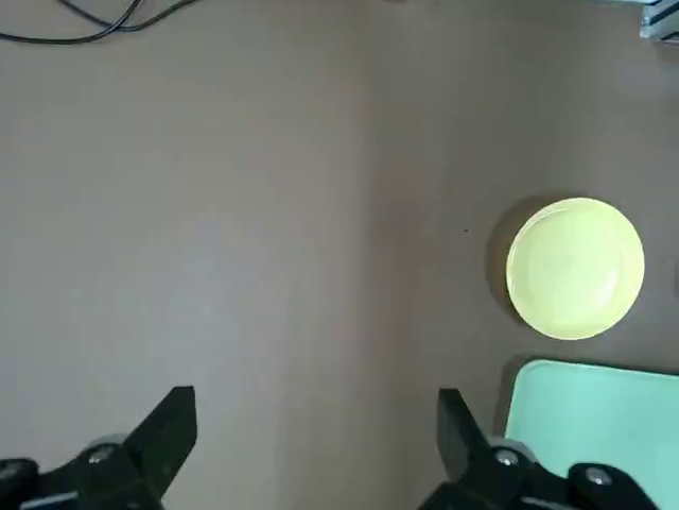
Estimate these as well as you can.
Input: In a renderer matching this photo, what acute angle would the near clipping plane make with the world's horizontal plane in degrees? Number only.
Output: 5
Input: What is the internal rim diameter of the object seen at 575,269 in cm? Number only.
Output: 17.2
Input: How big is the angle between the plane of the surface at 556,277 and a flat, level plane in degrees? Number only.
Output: 0
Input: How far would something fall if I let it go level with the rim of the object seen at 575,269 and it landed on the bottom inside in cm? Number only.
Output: 1.3
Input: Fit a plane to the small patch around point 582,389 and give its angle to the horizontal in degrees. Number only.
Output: 0
